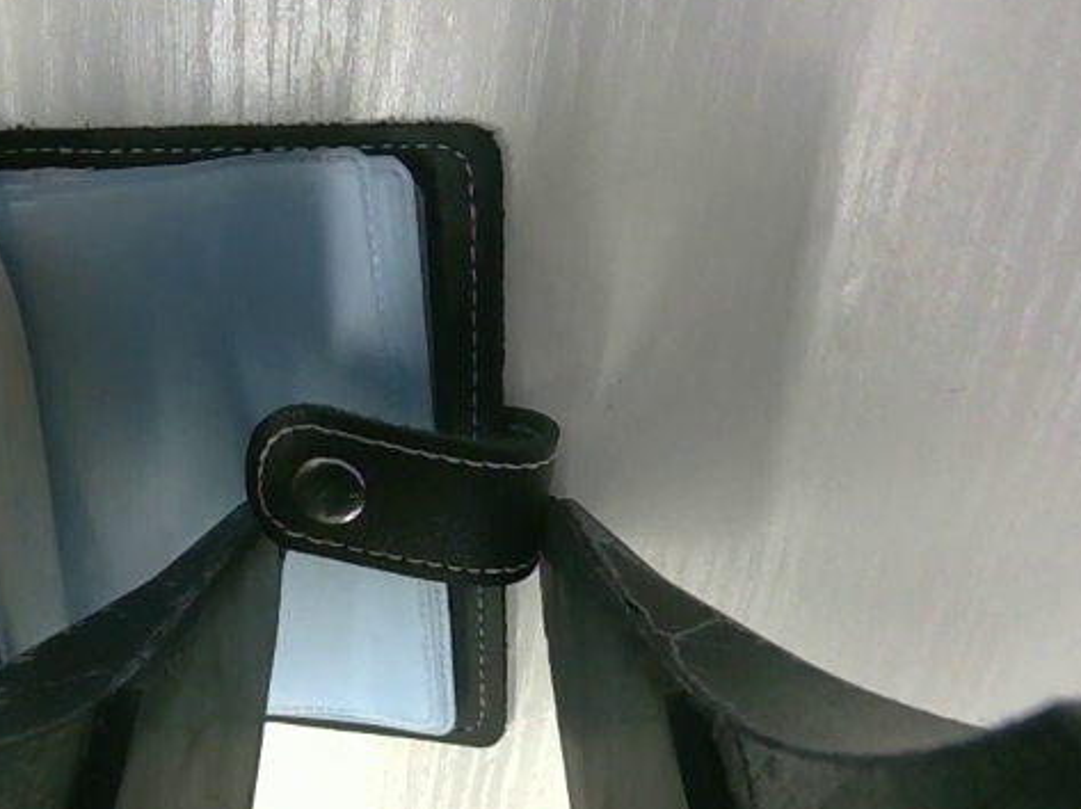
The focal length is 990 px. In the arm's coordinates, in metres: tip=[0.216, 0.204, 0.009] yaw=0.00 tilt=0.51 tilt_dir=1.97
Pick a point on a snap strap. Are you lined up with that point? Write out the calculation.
Snap strap: at (401, 494)
Where the gripper would land: (404, 519)
Error right in the image ≈ 0.004 m
Error up in the image ≈ 0.014 m
Image right, in the arm's axes = (cos(yaw), sin(yaw)) = (cos(0.00), sin(0.00)) = (1.000, 0.000)
Image up, in the arm's axes = (-sin(yaw), cos(yaw)) = (0.000, 1.000)
Move = error right × image right + error up × image up = 0.004 × (1.000, 0.000) + 0.014 × (0.000, 1.000) = (0.004, 0.014) m
Target = tip + move = (0.216, 0.204) + (0.004, 0.014) = (0.220, 0.218) m
Distance to move = √(0.004² + 0.014²) = 0.015 m
Lined up (within 0.02 m)? 0.015 < 0.02, so yes
